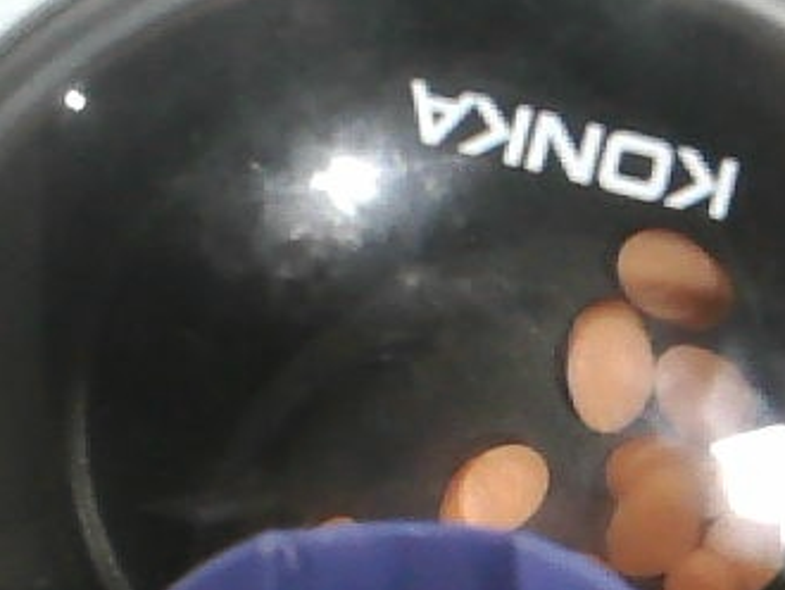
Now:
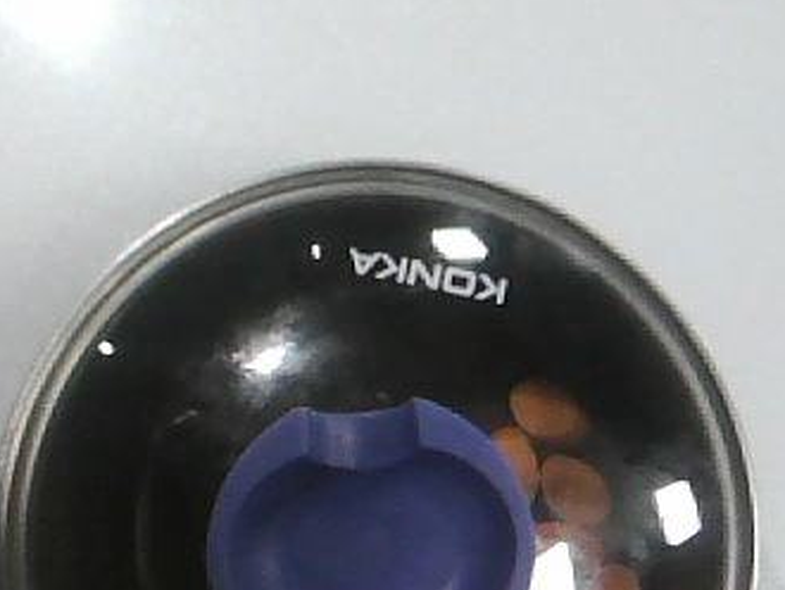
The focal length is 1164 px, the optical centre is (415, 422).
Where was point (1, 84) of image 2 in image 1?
out of view
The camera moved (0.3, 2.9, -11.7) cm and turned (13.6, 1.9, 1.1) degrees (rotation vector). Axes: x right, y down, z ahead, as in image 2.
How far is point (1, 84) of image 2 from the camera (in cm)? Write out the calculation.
In image 1: out of view, so can't triangulate
Depth ~ 36.1 cm
